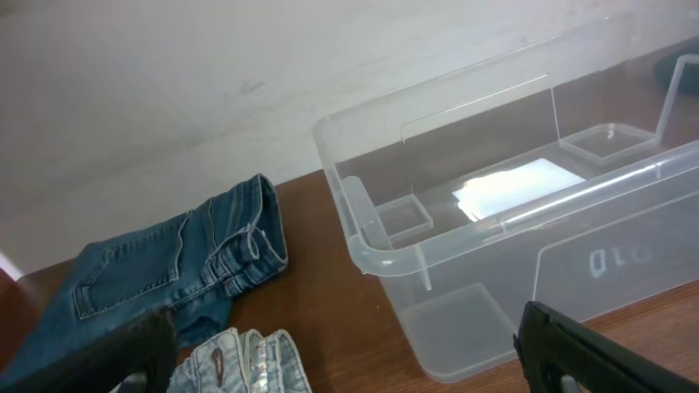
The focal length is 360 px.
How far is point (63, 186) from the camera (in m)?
0.595
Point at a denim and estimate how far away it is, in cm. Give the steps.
Pixel: (180, 265)
Endpoints: (24, 343), (283, 236)
Apparent size = sqrt((283 - 24)^2 + (343 - 236)^2) = 280 px
Actual size ≈ 30.7 cm
Distance from the camera = focal length * actual size / apparent size = 360 * 30.7 / 280 = 39.5 cm
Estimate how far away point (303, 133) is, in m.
0.604
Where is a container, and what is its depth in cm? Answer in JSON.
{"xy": [513, 170], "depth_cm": 44.4}
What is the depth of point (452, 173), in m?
0.460
